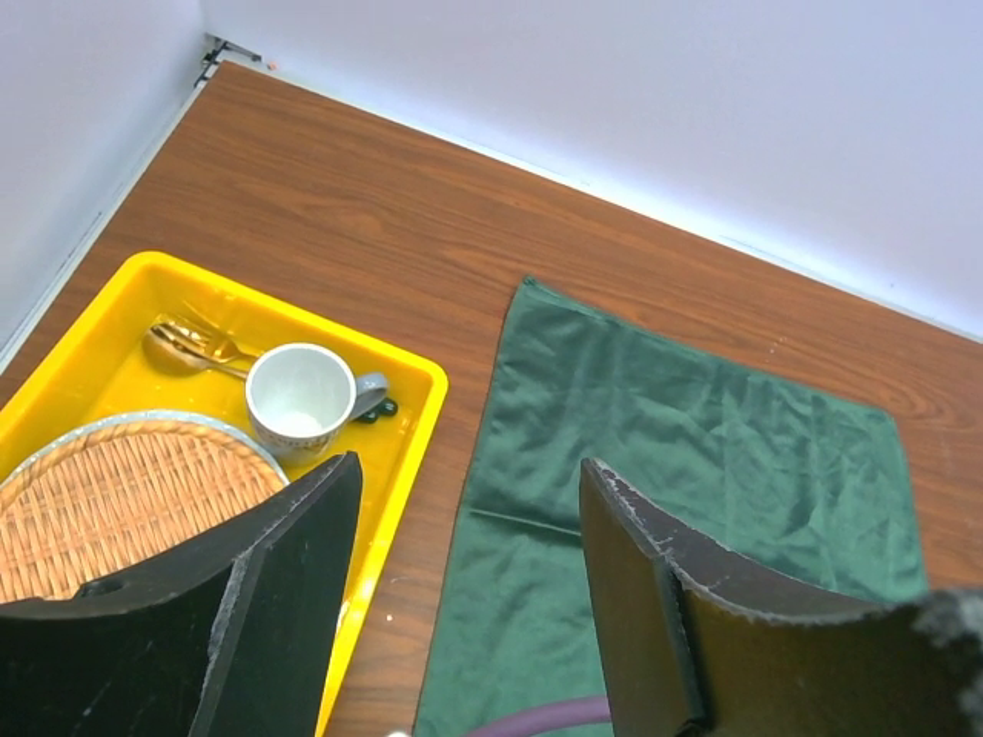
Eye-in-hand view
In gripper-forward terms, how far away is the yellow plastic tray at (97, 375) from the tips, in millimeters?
about 197 mm
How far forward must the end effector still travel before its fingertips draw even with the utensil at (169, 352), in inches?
about 9.1 in
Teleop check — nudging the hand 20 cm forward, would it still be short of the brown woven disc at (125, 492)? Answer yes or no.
no
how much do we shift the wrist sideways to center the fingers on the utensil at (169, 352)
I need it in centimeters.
23.9 cm left
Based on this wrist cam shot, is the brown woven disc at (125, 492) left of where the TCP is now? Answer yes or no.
yes
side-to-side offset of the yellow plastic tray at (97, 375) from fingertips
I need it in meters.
0.273 m left
